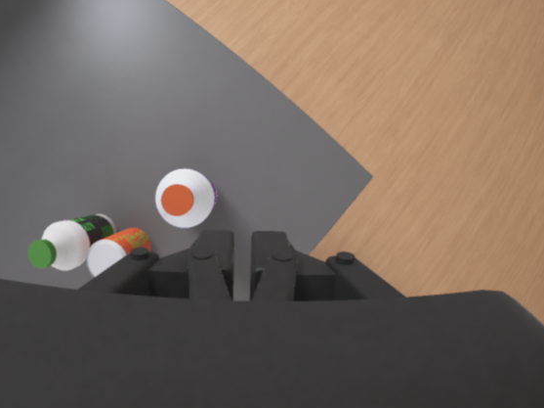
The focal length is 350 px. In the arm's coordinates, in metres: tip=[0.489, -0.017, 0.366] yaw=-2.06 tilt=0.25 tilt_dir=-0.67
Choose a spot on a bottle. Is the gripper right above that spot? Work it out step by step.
Bottle: at (183, 198)
Spot straight below the gripper: (229, 205)
Gap right in the picture ≈ -0.045 m
Gap up in the picture ≈ 0.015 m
Picture right, in the arm's axes = (cos(yaw), sin(yaw)) = (cos(-2.06), sin(-2.06)) = (-0.470, -0.883)
Picture up, in the arm's axes = (-sin(yaw), cos(yaw)) = (0.883, -0.470)
Move = gap right × picture right + gap up × picture up = -0.045 × (-0.470, -0.883) + 0.015 × (0.883, -0.470) = (0.034, 0.033) m
Goal = tip + move = (0.489, -0.017) + (0.034, 0.033) = (0.523, 0.016) m
Distance to move = √(0.034² + 0.033²) = 0.047 m
Lined up (within 0.02 m)? 0.047 ≥ 0.02, so no
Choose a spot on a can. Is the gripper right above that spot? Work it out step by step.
Can: at (114, 249)
Spot straight below the gripper: (229, 205)
Gap right in the picture ≈ -0.132 m
Gap up in the picture ≈ -0.048 m
Picture right, in the arm's axes = (cos(yaw), sin(yaw)) = (cos(-2.06), sin(-2.06)) = (-0.470, -0.883)
Picture up, in the arm's axes = (-sin(yaw), cos(yaw)) = (0.883, -0.470)
Move = gap right × picture right + gap up × picture up = -0.132 × (-0.470, -0.883) + (-0.048) × (0.883, -0.470) = (0.020, 0.139) m
Goal = tip + move = (0.489, -0.017) + (0.020, 0.139) = (0.509, 0.122) m
Distance to move = √(0.020² + 0.139²) = 0.140 m
Lined up (within 0.02 m)? 0.140 ≥ 0.02, so no
